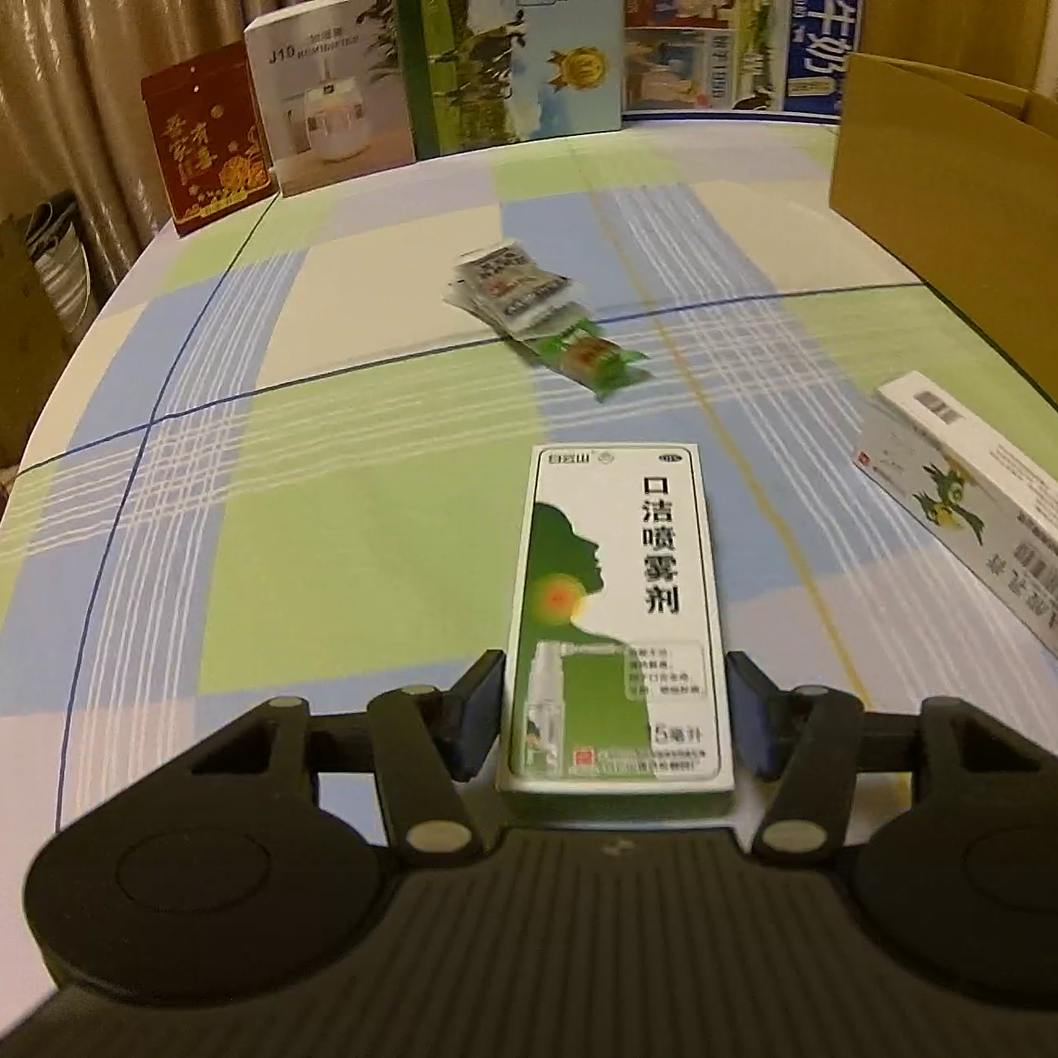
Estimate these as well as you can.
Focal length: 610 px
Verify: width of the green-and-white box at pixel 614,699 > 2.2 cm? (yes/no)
yes
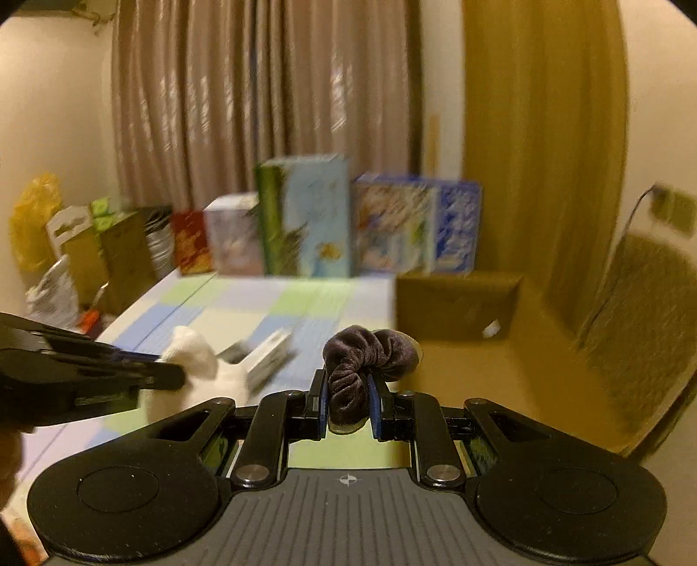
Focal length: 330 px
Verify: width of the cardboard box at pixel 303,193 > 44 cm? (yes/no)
no
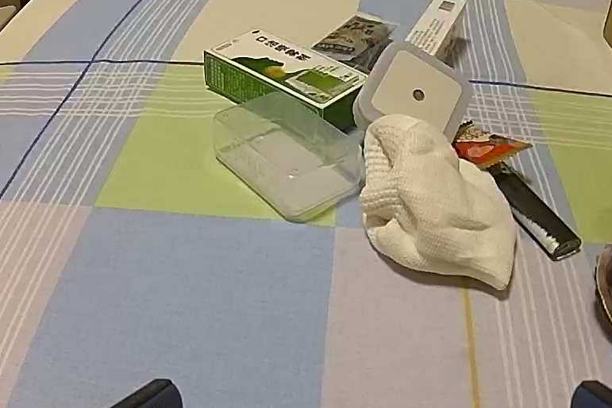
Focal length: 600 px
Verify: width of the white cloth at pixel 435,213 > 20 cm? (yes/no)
no
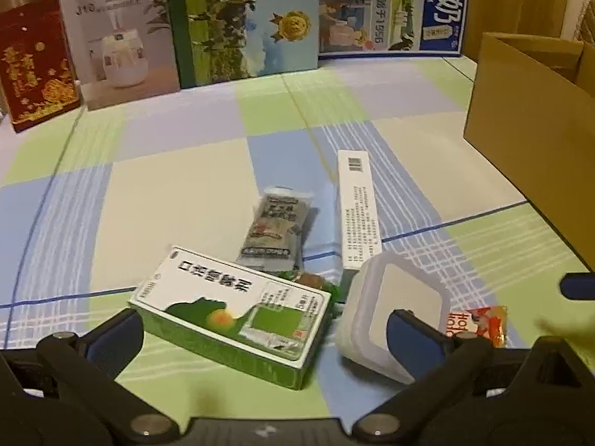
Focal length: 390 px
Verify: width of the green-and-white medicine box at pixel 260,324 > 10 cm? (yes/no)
no
